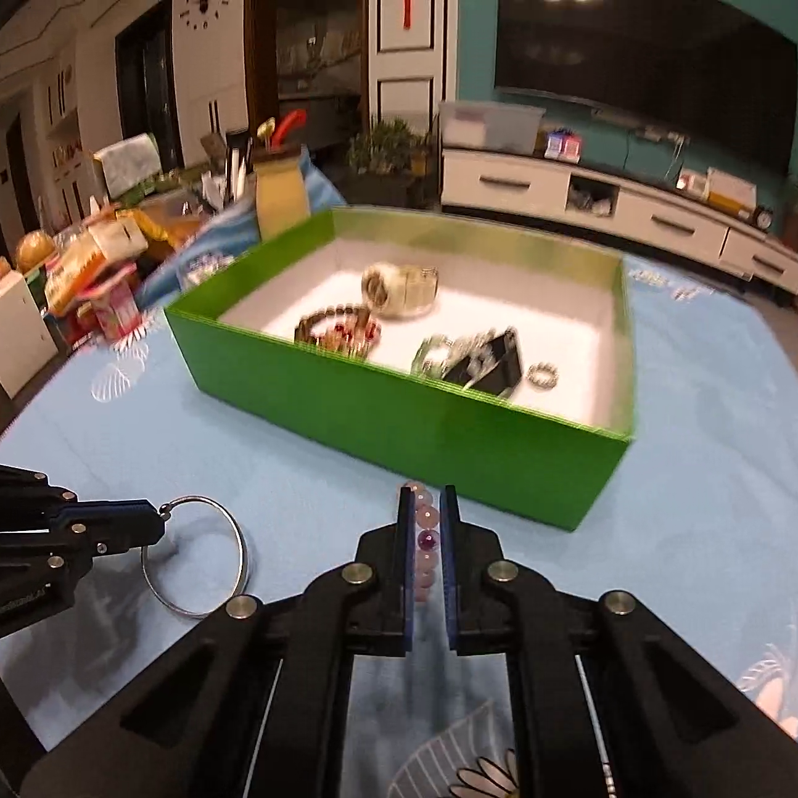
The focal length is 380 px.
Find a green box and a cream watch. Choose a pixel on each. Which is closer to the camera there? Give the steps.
Green box: at (411, 419), depth ≈ 16.8 cm
Cream watch: at (402, 287), depth ≈ 29.1 cm
Compare the depths: 16.8 < 29.1
Answer: green box
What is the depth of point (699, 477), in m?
0.20
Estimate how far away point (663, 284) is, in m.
0.40
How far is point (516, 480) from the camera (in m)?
0.17
